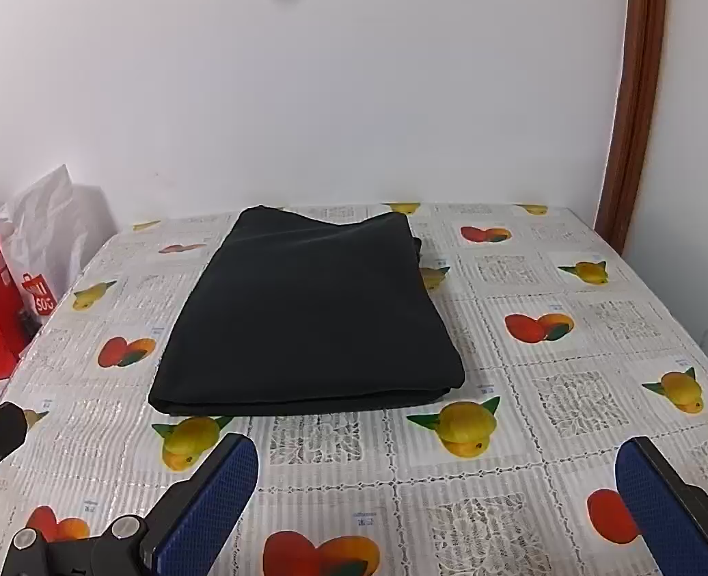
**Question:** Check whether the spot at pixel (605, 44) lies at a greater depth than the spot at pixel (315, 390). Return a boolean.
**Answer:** true

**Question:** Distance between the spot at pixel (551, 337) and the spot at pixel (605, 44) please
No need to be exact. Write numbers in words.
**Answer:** fifty-eight centimetres

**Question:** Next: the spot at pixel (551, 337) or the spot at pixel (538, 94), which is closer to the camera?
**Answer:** the spot at pixel (551, 337)

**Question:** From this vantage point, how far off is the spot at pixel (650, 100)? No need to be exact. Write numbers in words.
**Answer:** fifty-seven centimetres

